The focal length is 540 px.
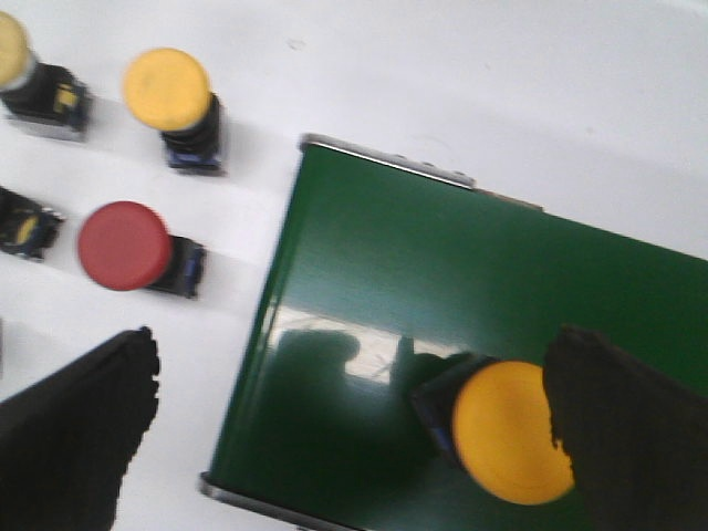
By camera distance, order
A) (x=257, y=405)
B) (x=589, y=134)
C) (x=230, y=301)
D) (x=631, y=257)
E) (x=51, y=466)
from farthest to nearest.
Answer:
(x=589, y=134) → (x=230, y=301) → (x=631, y=257) → (x=257, y=405) → (x=51, y=466)

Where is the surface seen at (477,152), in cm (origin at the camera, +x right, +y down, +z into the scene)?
(7.2, -5.2, 32.1)

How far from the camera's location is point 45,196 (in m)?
0.303

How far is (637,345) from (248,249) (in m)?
0.197

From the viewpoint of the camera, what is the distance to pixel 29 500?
7.1 cm

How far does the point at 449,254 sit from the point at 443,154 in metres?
0.100

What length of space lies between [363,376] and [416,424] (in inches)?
1.14

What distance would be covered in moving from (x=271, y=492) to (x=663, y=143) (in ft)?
0.961

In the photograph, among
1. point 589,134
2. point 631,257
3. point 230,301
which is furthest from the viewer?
point 589,134

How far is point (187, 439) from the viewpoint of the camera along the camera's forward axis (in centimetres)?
28.3

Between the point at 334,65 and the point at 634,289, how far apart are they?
0.670ft

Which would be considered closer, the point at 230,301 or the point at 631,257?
the point at 631,257

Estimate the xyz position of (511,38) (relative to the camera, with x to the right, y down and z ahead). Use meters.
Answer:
(0.097, -0.125, 0.337)

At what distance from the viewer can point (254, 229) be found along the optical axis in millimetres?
305

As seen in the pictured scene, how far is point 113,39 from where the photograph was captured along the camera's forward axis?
12.67 inches

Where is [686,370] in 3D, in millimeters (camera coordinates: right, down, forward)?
(142, 56, 235)

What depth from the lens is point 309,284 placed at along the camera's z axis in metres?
0.233

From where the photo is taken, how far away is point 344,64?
1.074 feet

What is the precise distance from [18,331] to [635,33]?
40.0 cm

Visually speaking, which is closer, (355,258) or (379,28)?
(355,258)

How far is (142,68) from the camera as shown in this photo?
0.791ft

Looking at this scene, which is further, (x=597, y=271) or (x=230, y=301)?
(x=230, y=301)

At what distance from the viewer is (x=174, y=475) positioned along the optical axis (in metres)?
0.280
